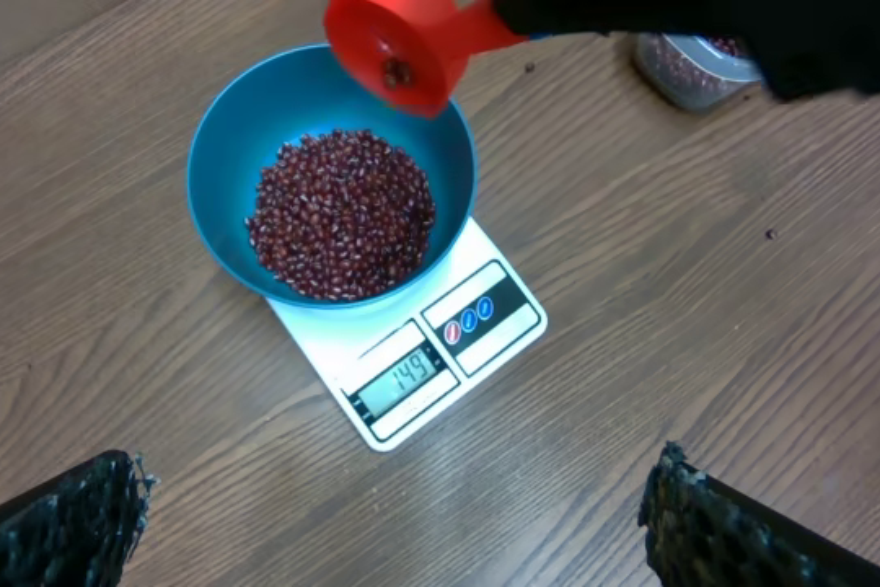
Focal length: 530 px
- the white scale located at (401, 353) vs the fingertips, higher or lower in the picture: higher
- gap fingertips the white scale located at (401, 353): 10.4 inches
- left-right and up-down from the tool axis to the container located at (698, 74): right 8.5 inches, then up 1.9 inches
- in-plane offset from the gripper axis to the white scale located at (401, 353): right 0.1 inches, then down 4.7 inches
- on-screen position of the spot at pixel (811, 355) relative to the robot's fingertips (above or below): above
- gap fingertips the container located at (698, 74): 16.0 inches
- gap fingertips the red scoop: 6.6 inches
